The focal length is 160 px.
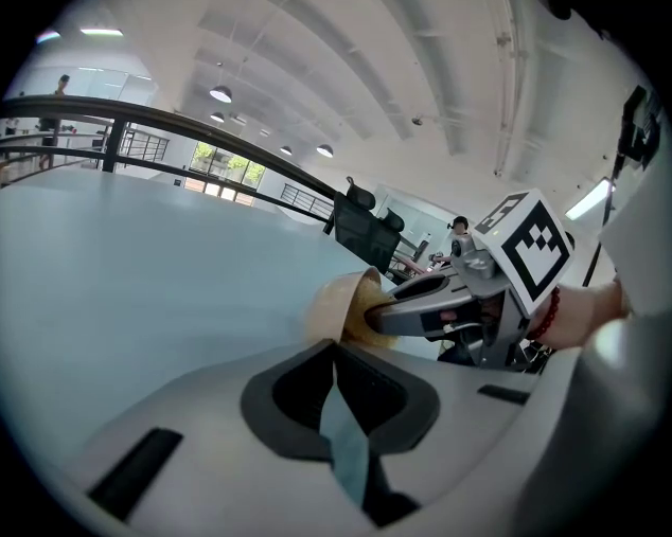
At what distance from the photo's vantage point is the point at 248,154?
1.997ft

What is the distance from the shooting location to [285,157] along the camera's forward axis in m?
5.60

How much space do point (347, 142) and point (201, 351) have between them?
20.265ft

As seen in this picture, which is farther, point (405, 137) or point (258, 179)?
point (258, 179)

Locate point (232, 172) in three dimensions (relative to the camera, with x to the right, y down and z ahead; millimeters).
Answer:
(-3893, -3618, 4835)

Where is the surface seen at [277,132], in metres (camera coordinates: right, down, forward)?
(-2.115, -4.876, 4.494)

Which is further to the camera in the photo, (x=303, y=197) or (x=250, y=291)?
(x=303, y=197)

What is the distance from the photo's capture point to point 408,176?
4019mm

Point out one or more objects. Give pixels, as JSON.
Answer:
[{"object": "bowl", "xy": [345, 307]}]

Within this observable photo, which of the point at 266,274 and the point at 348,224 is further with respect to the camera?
the point at 348,224

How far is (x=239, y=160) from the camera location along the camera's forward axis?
4.71 metres

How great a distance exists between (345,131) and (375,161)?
4.761 feet

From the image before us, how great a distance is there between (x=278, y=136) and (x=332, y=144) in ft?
6.73

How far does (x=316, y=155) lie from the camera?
17.362 feet

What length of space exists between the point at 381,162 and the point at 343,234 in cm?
468.6

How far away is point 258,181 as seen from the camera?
5627 mm

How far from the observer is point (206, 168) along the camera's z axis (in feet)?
13.70

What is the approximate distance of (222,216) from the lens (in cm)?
38.0
